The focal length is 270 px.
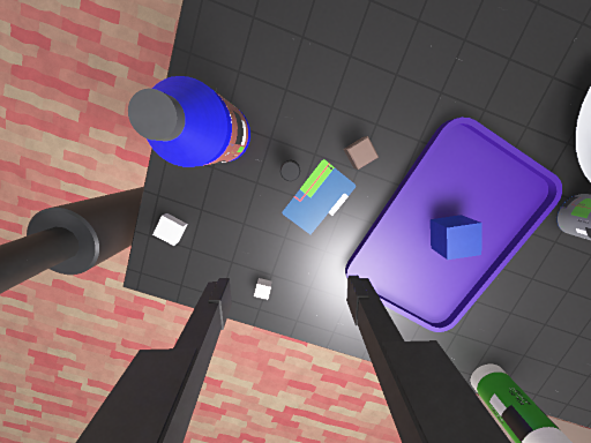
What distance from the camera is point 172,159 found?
0.698 ft

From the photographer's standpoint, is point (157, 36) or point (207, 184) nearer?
point (207, 184)

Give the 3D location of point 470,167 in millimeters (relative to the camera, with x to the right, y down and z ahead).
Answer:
(214, -66, 328)

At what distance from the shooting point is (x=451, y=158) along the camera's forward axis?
0.325m

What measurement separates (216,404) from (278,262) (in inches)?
56.00

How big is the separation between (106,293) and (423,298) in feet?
4.511

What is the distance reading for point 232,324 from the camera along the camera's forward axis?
1275 mm

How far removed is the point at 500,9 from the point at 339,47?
17.5 cm

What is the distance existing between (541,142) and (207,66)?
1.332ft

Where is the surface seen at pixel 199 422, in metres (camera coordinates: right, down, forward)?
(-0.513, 1.073, 1.426)

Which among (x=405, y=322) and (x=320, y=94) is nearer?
(x=320, y=94)

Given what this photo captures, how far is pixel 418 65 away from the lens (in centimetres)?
30.2

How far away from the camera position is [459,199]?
33.8 cm

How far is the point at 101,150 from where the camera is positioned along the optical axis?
1074 mm

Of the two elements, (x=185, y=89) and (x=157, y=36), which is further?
(x=157, y=36)

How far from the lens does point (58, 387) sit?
4.486ft

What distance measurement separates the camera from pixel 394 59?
30.1cm
